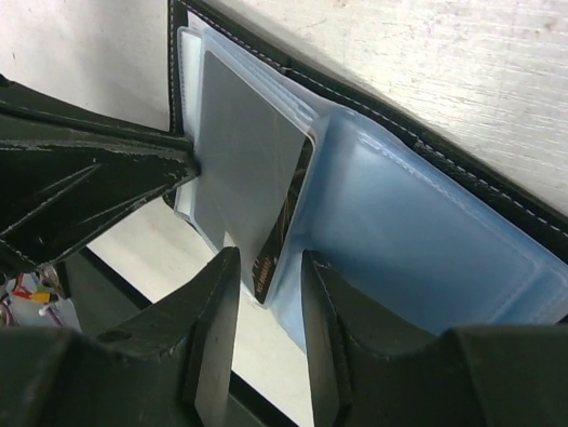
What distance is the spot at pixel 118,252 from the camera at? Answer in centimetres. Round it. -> 30
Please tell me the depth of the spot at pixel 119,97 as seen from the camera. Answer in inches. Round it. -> 8
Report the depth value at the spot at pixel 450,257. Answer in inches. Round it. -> 4
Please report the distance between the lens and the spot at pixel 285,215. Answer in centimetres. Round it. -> 14
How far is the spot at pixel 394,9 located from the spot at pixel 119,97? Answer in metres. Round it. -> 0.16
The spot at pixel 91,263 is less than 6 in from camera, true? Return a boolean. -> False
